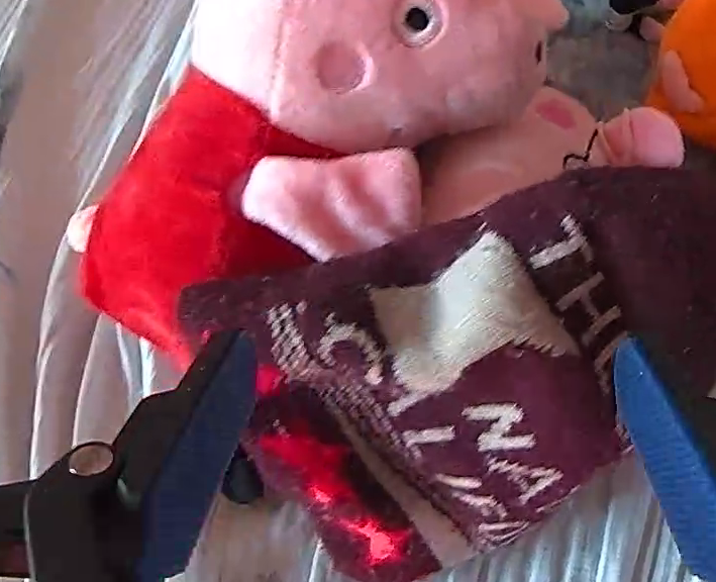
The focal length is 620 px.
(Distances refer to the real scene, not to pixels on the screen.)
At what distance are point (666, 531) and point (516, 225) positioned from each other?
0.559ft

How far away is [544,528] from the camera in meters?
0.234

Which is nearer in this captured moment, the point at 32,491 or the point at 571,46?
the point at 32,491

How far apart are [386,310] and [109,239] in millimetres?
112

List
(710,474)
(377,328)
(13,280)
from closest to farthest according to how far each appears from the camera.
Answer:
(710,474)
(377,328)
(13,280)

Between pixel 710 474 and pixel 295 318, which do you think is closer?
pixel 710 474

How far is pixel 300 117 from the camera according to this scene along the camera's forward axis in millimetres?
181

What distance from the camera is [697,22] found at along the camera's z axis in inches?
10.09

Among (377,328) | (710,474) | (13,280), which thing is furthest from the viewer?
(13,280)

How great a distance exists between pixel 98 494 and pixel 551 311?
0.113m

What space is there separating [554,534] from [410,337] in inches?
5.22

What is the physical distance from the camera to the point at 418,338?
6.21 inches

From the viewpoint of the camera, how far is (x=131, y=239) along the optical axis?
0.670ft

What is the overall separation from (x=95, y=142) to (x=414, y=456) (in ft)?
0.796

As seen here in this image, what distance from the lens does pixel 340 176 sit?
0.593ft

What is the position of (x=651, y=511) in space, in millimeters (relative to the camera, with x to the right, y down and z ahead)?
(120, 99, 232)

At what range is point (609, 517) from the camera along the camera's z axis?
23.3 cm

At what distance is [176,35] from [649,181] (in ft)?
0.955

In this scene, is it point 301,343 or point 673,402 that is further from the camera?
point 301,343

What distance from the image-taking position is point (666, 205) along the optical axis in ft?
0.487

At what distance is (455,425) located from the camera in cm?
16.4

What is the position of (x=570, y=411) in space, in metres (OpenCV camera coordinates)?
(0.054, 0.033, 0.155)

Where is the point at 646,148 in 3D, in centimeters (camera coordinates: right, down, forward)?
(10.8, -5.1, 21.1)
